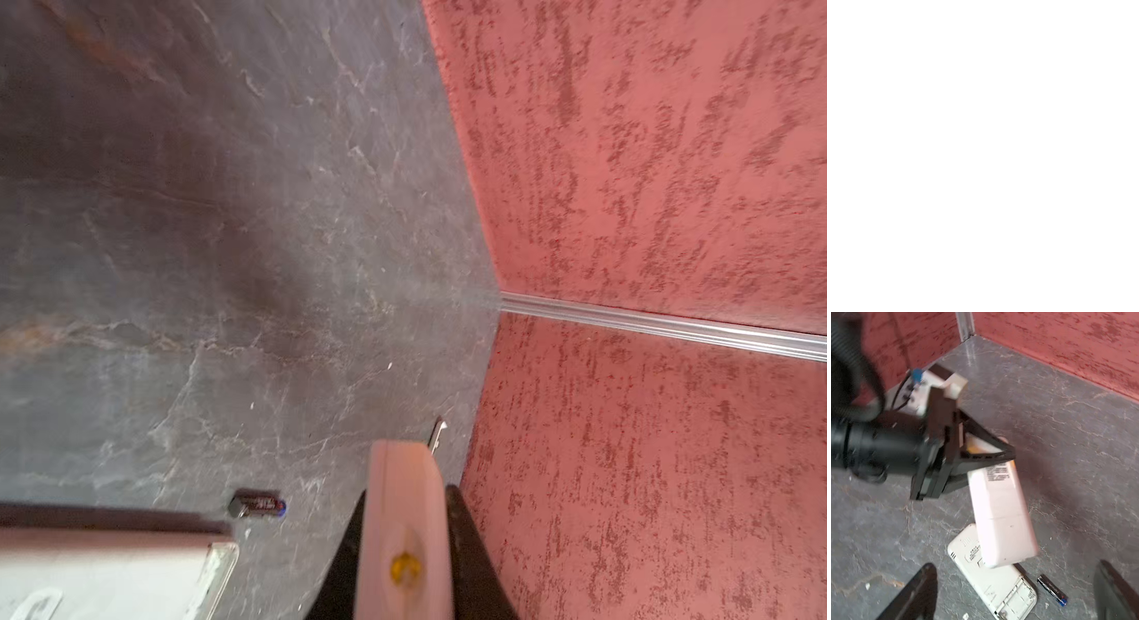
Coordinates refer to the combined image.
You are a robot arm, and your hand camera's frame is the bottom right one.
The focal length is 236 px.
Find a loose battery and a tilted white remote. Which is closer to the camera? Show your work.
Loose battery: at (1050, 589), depth ≈ 30.2 cm
Tilted white remote: at (1002, 513), depth ≈ 21.8 cm
Depths: 21.8 < 30.2
Answer: tilted white remote
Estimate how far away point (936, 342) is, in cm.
70.5
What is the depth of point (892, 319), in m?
0.576
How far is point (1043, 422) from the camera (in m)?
0.490
